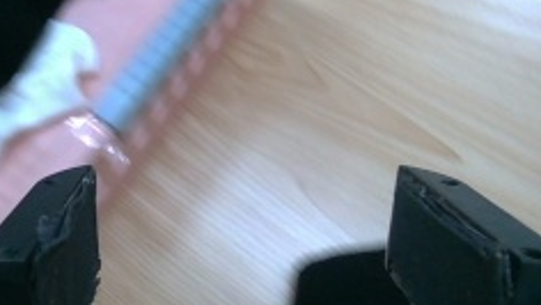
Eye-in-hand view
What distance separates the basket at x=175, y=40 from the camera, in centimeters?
16.9 cm

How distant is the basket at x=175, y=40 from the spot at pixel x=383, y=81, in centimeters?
12.8 cm

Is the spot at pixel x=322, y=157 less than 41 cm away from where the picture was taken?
yes

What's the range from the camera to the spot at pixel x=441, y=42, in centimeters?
27.1 cm

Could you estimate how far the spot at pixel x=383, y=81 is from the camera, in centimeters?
26.1 cm

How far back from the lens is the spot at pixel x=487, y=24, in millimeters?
276 mm

